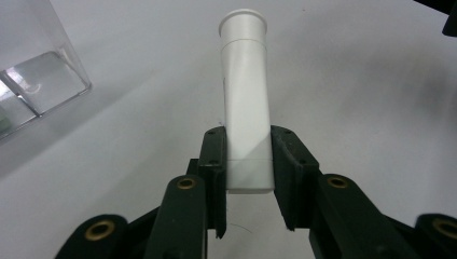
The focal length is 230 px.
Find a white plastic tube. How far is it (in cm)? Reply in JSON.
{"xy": [243, 24], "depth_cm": 10.0}
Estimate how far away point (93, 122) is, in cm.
17.2
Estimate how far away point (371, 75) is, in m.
0.247
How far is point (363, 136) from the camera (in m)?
0.201
